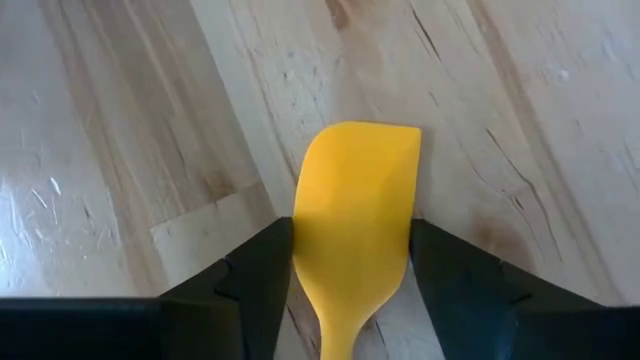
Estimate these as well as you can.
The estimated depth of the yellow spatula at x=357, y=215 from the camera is 94 mm.
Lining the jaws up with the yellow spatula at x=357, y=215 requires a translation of 0 mm right and 14 mm up.
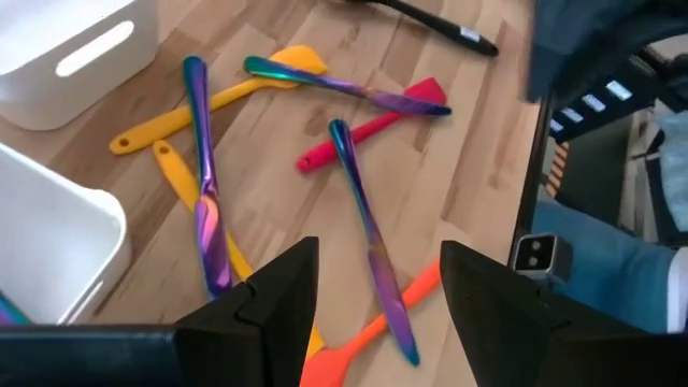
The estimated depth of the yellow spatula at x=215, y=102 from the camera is 298 mm.
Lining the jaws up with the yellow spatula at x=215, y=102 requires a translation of 124 mm left and 30 mm up.
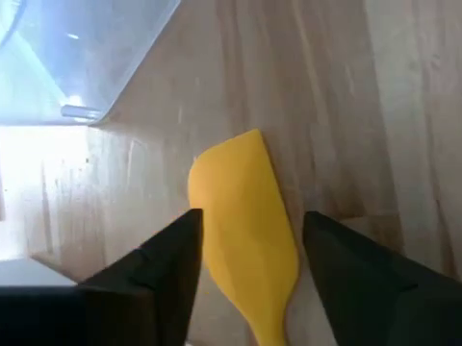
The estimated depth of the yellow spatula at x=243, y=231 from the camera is 99 mm.
